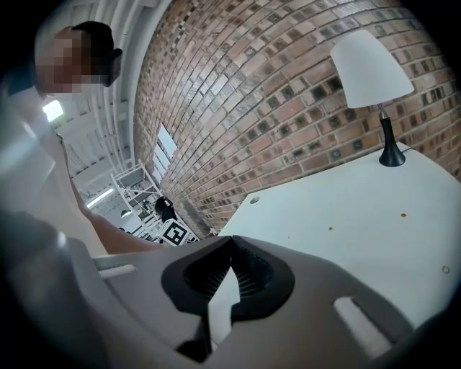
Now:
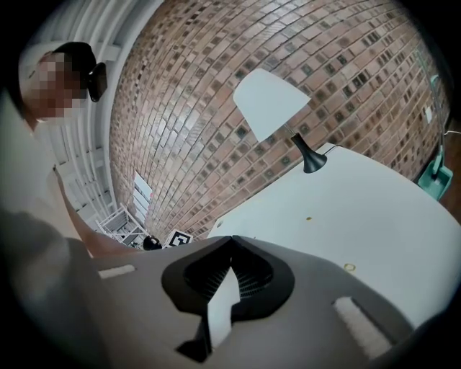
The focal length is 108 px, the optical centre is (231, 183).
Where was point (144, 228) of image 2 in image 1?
[159, 188]
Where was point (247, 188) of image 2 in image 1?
[302, 165]
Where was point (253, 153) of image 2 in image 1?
[325, 123]
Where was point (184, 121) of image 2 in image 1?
[242, 64]
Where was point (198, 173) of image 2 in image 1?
[243, 132]
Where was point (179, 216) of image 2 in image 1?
[202, 182]
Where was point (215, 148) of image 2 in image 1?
[277, 103]
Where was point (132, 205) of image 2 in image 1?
[151, 162]
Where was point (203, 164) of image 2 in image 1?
[254, 122]
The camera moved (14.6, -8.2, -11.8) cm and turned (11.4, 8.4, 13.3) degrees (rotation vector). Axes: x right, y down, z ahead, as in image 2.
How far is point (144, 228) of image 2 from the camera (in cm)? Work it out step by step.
Same point in image 1: (159, 188)
Lens distortion: too large to triangulate
Estimated depth ≈ 167.4 cm
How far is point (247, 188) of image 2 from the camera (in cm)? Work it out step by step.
Same point in image 1: (302, 165)
Lens distortion: too large to triangulate
Estimated depth ≈ 60.8 cm
